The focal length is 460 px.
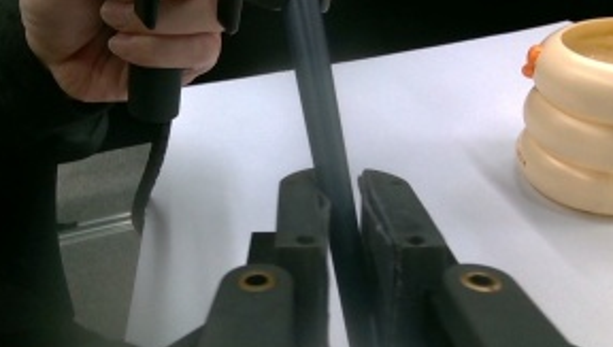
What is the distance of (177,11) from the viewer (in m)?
0.195

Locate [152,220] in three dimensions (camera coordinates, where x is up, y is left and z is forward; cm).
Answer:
(-3.5, 11.6, 34.6)

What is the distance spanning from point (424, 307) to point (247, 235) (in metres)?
0.253

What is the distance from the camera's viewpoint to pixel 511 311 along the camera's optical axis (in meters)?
0.062

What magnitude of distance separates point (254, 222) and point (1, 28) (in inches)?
7.44

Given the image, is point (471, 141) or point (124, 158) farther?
point (124, 158)

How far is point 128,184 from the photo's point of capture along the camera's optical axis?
5.566ft

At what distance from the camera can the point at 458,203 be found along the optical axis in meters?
0.321

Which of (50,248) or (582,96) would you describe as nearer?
(582,96)

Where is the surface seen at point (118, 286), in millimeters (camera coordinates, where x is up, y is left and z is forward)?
(-315, 526, 1274)

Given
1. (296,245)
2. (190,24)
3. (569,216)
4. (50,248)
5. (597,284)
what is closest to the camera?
(296,245)

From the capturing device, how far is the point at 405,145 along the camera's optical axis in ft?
1.269

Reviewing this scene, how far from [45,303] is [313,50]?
0.397 metres

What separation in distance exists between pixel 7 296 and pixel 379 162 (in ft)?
1.013

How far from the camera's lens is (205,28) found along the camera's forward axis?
20.6 cm

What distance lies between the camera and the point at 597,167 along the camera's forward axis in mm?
275

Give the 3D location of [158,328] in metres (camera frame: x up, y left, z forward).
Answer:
(-0.090, 0.085, 0.263)

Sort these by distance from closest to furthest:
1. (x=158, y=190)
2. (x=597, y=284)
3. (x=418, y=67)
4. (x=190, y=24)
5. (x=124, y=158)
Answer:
(x=190, y=24)
(x=597, y=284)
(x=158, y=190)
(x=418, y=67)
(x=124, y=158)

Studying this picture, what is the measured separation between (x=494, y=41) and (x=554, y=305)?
387 mm

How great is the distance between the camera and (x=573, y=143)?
276 mm

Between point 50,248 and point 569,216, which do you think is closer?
point 569,216

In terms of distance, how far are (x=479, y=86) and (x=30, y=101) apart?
38.5cm

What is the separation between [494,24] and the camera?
93.5cm
